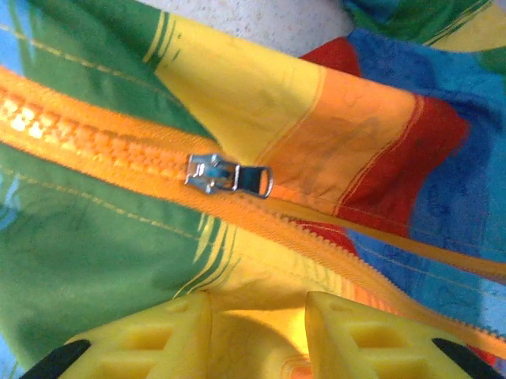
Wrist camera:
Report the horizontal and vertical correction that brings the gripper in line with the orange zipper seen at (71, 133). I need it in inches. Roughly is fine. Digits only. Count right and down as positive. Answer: -2, -2
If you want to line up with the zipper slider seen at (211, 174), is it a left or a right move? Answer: left
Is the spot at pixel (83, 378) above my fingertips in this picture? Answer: no
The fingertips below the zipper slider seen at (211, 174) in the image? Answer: yes
